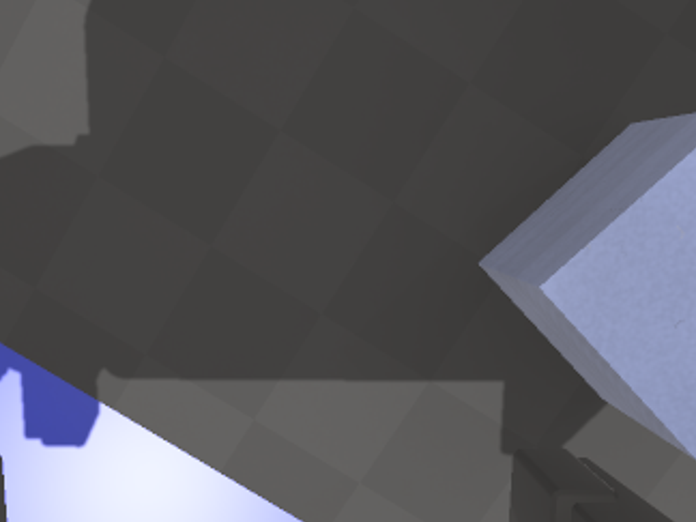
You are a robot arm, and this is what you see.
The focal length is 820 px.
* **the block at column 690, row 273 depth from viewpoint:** 11.1 centimeters
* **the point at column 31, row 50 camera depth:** 13.1 centimeters
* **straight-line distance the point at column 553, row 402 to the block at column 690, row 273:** 4.1 centimeters
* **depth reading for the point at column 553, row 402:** 14.4 centimeters
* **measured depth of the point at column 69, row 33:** 13.2 centimeters
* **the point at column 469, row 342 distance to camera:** 14.2 centimeters
